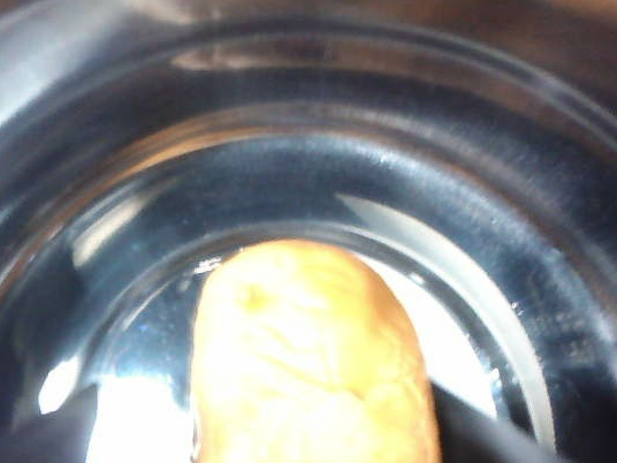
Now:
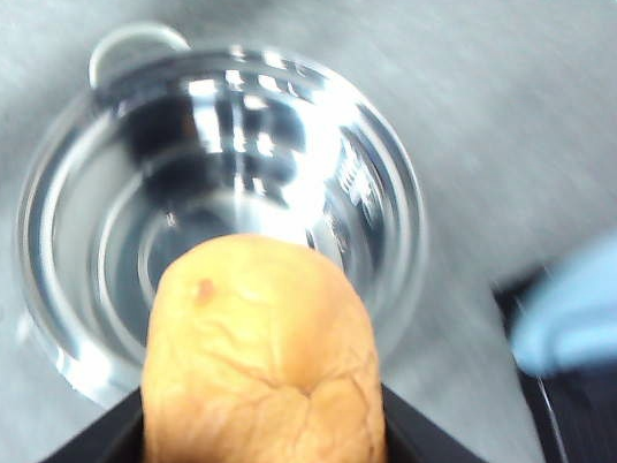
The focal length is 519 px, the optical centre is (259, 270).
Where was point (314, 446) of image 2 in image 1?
moved
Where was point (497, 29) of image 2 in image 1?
out of view
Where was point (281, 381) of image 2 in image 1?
moved
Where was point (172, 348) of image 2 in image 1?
moved
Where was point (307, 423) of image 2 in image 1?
moved
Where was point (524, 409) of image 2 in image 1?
out of view
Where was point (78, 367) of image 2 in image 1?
out of view
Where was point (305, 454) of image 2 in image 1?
moved
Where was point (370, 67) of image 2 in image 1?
out of view
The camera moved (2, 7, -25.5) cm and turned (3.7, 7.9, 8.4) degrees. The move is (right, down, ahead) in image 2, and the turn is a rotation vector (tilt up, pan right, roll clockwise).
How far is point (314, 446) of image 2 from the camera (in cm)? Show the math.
In image 1: it moved, so can't triangulate
Depth ≈ 8.7 cm
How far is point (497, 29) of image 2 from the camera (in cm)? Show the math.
In image 1: out of view, so can't triangulate
Depth ≈ 48.9 cm
